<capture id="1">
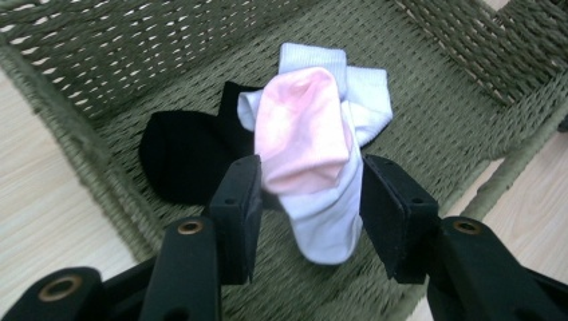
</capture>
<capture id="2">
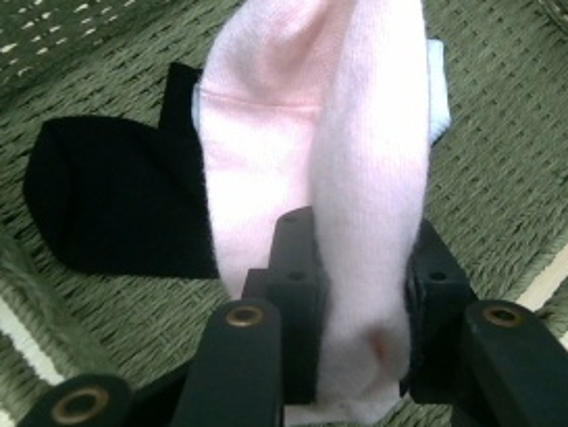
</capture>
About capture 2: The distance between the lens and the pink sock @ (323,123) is 9.7 centimeters.
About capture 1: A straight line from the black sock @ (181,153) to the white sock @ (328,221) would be 13.5 centimeters long.
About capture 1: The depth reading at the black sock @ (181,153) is 24.4 centimeters.
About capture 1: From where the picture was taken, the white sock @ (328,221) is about 23.7 centimeters away.
